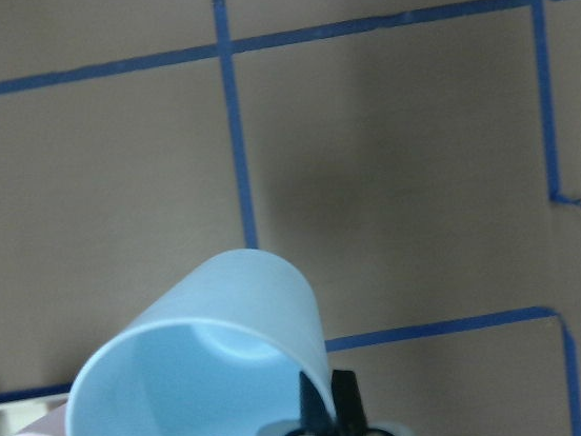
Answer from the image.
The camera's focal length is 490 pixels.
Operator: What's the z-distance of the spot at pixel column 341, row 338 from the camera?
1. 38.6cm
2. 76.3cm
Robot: 1.
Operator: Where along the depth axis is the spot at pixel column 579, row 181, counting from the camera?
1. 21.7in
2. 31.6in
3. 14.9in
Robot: 3.
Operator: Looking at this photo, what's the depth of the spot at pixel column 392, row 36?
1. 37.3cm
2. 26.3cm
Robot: 1.
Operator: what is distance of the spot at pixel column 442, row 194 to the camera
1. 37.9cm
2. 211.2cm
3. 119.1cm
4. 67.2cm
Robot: 1.
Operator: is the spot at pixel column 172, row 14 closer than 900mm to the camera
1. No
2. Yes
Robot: 2.
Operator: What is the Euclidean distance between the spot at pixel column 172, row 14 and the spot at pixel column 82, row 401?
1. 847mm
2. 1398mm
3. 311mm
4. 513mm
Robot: 3.
